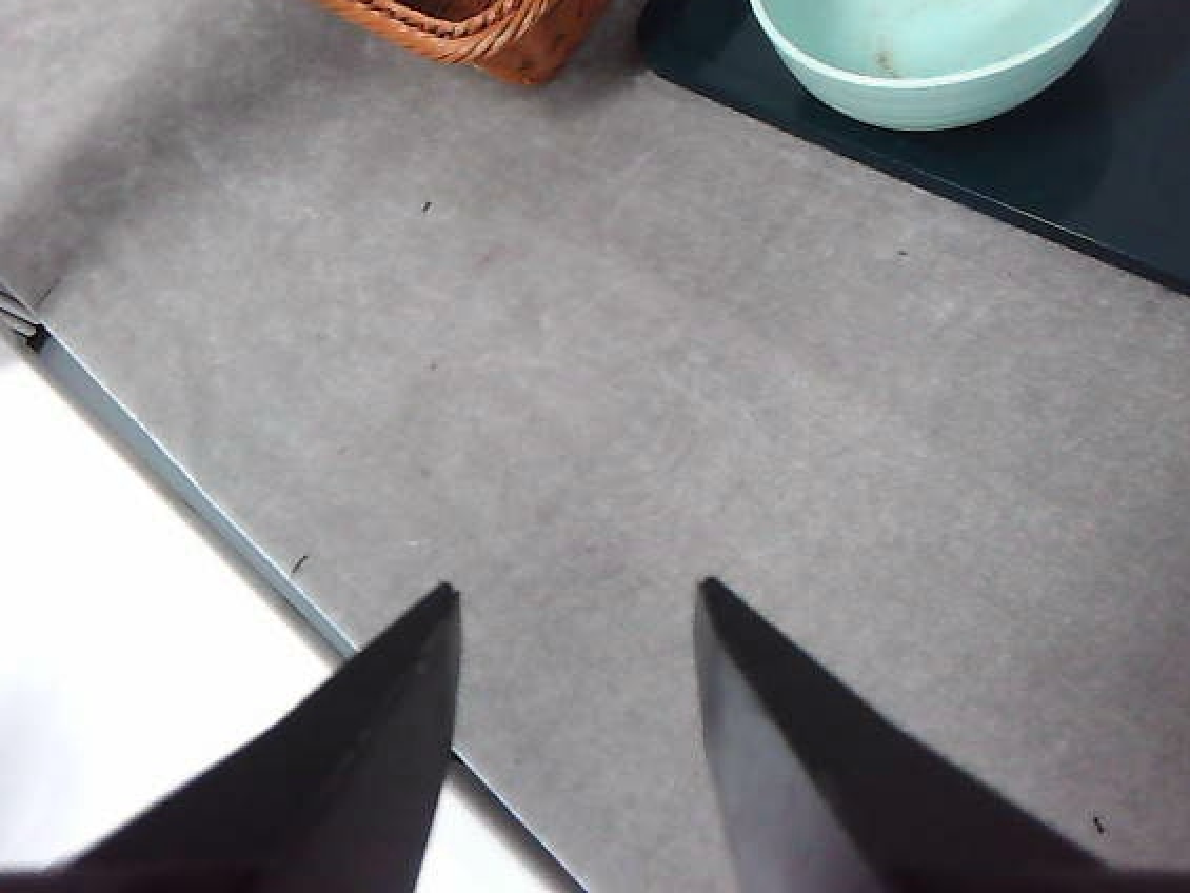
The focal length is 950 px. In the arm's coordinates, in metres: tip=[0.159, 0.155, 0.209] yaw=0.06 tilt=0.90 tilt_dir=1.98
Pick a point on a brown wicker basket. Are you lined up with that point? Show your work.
Brown wicker basket: at (506, 7)
Spot straight below the gripper: (819, 751)
Offset right in the picture ≈ -0.074 m
Offset up in the picture ≈ 0.250 m
Picture right, in the arm's axes = (cos(yaw), sin(yaw)) = (cos(0.06), sin(0.06)) = (0.998, 0.060)
Picture up, in the arm's axes = (-sin(yaw), cos(yaw)) = (-0.060, 0.998)
Move = offset right · picture right + offset up · picture up = -0.074 · (0.998, 0.060) + 0.250 · (-0.060, 0.998) = (-0.089, 0.245) m
Target = tip + move = (0.159, 0.155) + (-0.089, 0.245) = (0.070, 0.400) m
Length of the move = √((-0.089)² + 0.245²) = 0.261 m
Lined up (within 0.02 m)? 0.261 ≥ 0.02, so no
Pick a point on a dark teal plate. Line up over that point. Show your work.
Dark teal plate: at (1111, 165)
Spot straight below the gripper: (819, 751)
Offset right in the picture ≈ 0.112 m
Offset up in the picture ≈ 0.175 m
Picture right, in the arm's axes = (cos(yaw), sin(yaw)) = (cos(0.06), sin(0.06)) = (0.998, 0.060)
Picture up, in the arm's axes = (-sin(yaw), cos(yaw)) = (-0.060, 0.998)
Move = offset right · picture right + offset up · picture up = 0.112 · (0.998, 0.060) + 0.175 · (-0.060, 0.998) = (0.101, 0.181) m
Target = tip + move = (0.159, 0.155) + (0.101, 0.181) = (0.260, 0.336) m
Length of the move = √(0.101² + 0.181²) = 0.207 m
Lined up already (within 0.02 m)? 0.207 ≥ 0.02, so no
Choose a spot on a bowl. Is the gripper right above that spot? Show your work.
Bowl: at (923, 7)
Spot straight below the gripper: (819, 751)
Offset right in the picture ≈ 0.066 m
Offset up in the picture ≈ 0.255 m
Picture right, in the arm's axes = (cos(yaw), sin(yaw)) = (cos(0.06), sin(0.06)) = (0.998, 0.060)
Picture up, in the arm's axes = (-sin(yaw), cos(yaw)) = (-0.060, 0.998)
Move = offset right · picture right + offset up · picture up = 0.066 · (0.998, 0.060) + 0.255 · (-0.060, 0.998) = (0.051, 0.258) m
Target = tip + move = (0.159, 0.155) + (0.051, 0.258) = (0.210, 0.413) m
Length of the move = √(0.051² + 0.258²) = 0.263 m
Lined up (within 0.02 m)? 0.263 ≥ 0.02, so no
